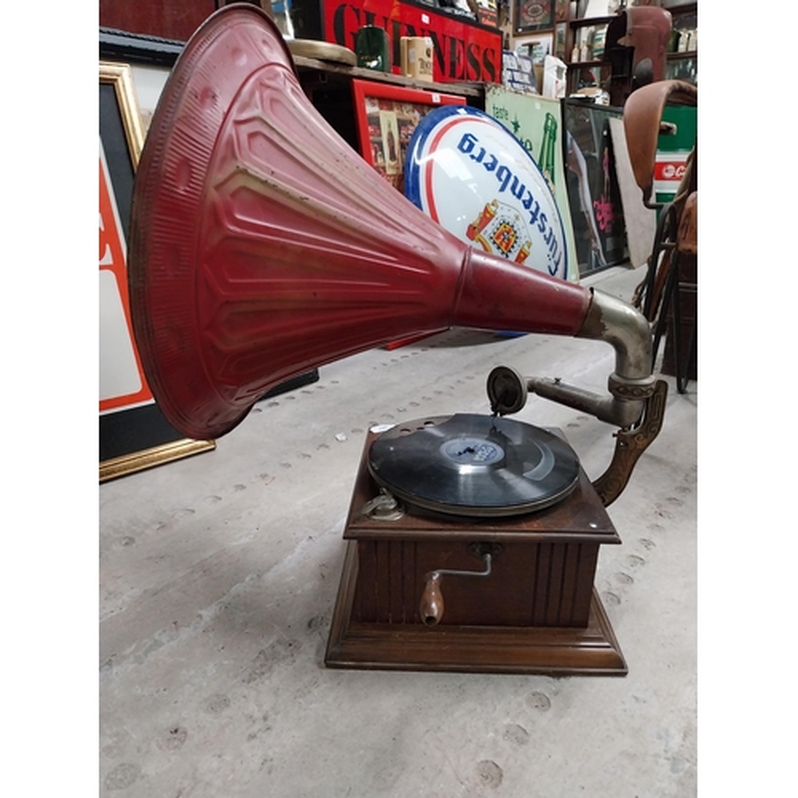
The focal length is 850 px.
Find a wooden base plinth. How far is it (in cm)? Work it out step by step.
Position in the image: (468, 643)
Opposite edges: (331, 631), (621, 656)
Apparent span = sqrt((621 - 331)^2 + (656 - 631)^2) = 291 px
Physical span ≈ 34.4 cm
Distance from the camera = focal length * physical span / apparent span = 850 * 34.4 / 291 = 100.5 cm
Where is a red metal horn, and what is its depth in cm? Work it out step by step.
Position in the image: (286, 241)
Opposite edges: (142, 155), (573, 334)
Apparent span = sqrt((573 - 142)^2 + (334 - 155)^2) = 467 px
Physical span ≈ 49.3 cm
Distance from the camera = focal length * physical span / apparent span = 850 * 49.3 / 467 = 89.7 cm
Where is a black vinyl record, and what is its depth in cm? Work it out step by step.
Position in the image: (474, 465)
Opposite edges: (369, 458), (578, 471)
Apparent span = sqrt((578 - 369)^2 + (471 - 458)^2) = 209 px
Physical span ≈ 25.5 cm
Distance from the camera = focal length * physical span / apparent span = 850 * 25.5 / 209 = 103.7 cm
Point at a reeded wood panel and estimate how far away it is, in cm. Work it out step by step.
Position in the image: (481, 597)
Opposite edges: (359, 581), (589, 584)
Apparent span = sqrt((589 - 359)^2 + (584 - 581)^2) = 230 px
Physical span ≈ 27.0 cm
Distance from the camera = focal length * physical span / apparent span = 850 * 27.0 / 230 = 99.8 cm
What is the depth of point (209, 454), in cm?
154.6
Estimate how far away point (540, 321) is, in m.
0.982
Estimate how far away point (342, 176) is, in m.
0.937
